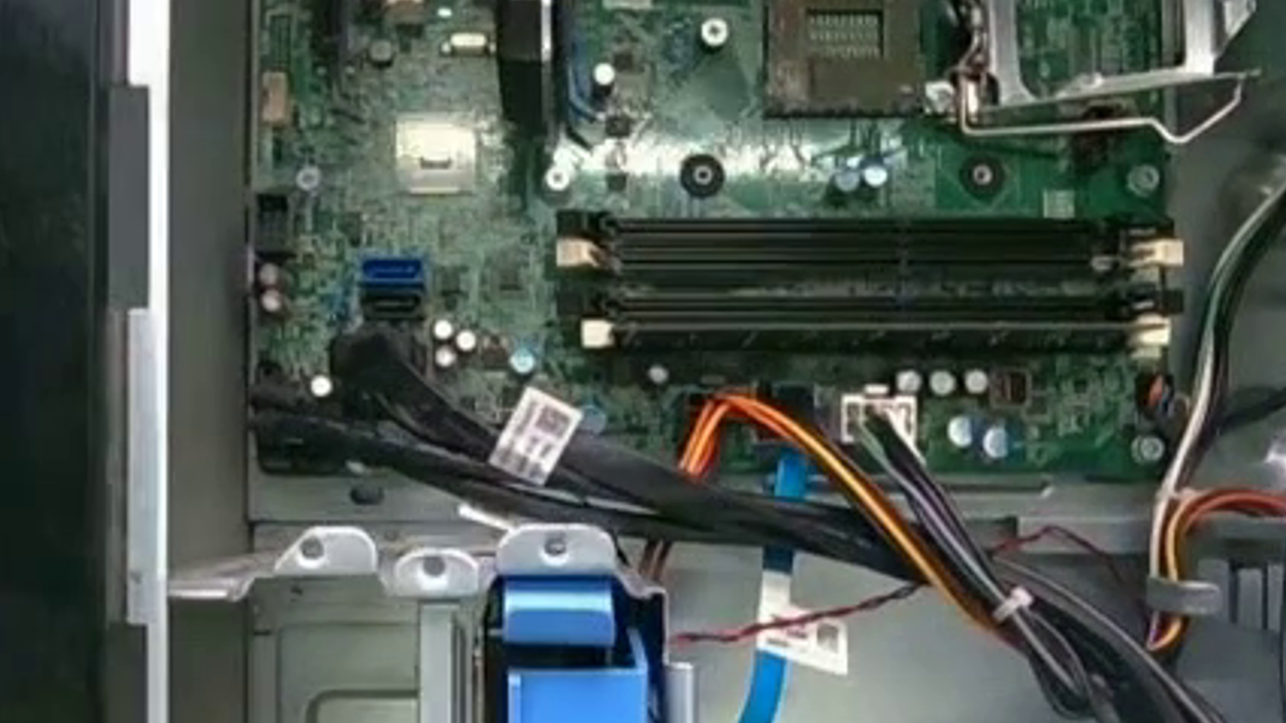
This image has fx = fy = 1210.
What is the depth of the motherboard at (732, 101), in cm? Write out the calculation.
Actual size: about 24.0 cm
Edge pixels: (255, 92), (1168, 110)
Size in the image = sqrt((1168 - 255)^2 + (110 - 92)^2) = 913 px
Depth = focal length * actual size / size in the image = 1210 * 24.0 / 913 = 31.8 cm
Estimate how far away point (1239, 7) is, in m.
0.296
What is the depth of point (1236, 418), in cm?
33.0
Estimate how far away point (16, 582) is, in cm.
16.4
